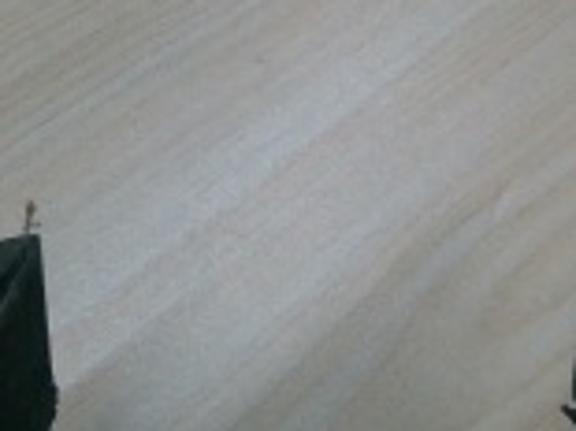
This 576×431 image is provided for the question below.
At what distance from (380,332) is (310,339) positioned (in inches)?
0.45

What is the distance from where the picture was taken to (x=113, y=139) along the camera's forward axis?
0.452 ft

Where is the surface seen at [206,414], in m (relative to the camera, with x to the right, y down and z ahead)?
(-0.012, 0.030, 0.119)

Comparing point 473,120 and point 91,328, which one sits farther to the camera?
point 473,120

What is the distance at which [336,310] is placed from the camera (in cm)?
12.9

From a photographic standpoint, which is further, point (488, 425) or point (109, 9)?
point (109, 9)

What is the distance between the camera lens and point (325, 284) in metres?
0.13

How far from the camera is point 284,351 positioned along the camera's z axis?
0.411 feet

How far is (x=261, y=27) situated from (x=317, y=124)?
0.02m

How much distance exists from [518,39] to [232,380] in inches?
3.49

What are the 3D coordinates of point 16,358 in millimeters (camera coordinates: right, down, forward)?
(-28, 15, 81)

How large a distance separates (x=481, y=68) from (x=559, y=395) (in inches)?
2.47

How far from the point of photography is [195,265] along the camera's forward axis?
129mm

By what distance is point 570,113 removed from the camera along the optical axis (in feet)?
0.51

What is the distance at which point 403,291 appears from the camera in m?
0.13

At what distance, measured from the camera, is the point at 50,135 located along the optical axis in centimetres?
13.6

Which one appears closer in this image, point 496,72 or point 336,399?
point 336,399

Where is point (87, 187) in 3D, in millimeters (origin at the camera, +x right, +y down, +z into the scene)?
(-33, -5, 133)

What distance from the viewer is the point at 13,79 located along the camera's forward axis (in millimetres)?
140

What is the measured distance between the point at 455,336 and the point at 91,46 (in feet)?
0.27

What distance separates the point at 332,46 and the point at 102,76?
43 millimetres
